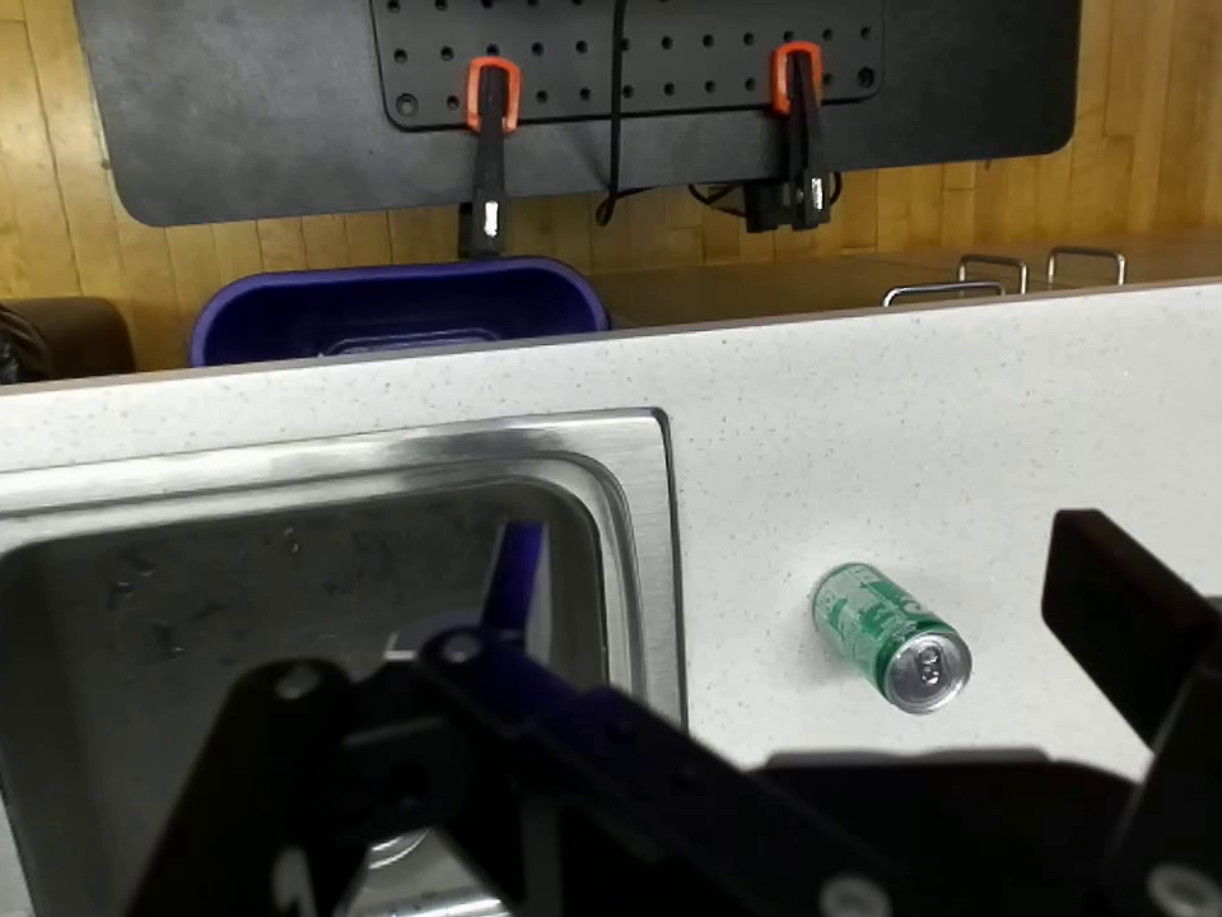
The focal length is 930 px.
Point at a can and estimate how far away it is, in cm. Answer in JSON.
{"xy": [877, 625], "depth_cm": 54.9}
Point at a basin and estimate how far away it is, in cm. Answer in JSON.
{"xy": [91, 587], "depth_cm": 63.5}
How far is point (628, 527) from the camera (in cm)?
57.6
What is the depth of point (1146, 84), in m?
1.49
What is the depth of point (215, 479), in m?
0.51
